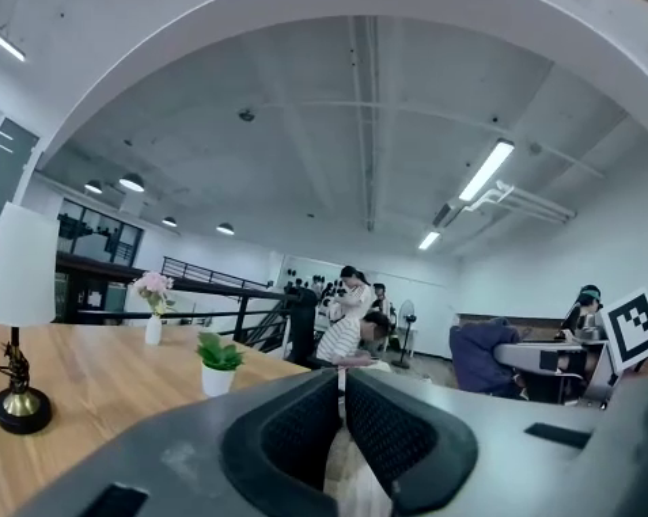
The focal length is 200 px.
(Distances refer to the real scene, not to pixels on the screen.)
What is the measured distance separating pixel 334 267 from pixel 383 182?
119.46 inches

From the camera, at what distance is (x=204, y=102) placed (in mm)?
2563

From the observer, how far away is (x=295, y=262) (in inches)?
242.25

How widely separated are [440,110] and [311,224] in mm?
4619

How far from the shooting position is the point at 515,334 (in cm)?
17.2

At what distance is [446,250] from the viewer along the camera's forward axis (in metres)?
5.280

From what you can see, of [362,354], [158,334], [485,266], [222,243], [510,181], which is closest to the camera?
[158,334]

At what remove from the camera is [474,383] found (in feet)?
0.599

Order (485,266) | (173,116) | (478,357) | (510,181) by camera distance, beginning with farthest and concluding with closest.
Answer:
1. (485,266)
2. (173,116)
3. (510,181)
4. (478,357)

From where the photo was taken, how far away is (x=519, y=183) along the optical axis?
232.1 cm

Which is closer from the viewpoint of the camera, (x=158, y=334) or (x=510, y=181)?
(x=158, y=334)

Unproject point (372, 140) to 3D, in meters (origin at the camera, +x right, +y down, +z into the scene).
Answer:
(0.686, -1.719, 2.712)

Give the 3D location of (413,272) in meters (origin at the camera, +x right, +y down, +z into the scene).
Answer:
(2.529, 0.371, 5.478)

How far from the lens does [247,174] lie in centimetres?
450.0

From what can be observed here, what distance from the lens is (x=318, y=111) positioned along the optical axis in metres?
2.571

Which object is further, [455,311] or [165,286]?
[455,311]

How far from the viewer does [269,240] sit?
20.176ft

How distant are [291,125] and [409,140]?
1.772m

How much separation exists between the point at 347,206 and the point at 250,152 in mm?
2566

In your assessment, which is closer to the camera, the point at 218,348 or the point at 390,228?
the point at 218,348

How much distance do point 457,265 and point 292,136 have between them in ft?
17.516

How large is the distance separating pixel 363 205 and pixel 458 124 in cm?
289.4

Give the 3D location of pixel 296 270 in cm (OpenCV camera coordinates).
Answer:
(-81.4, 36.3, 610.5)
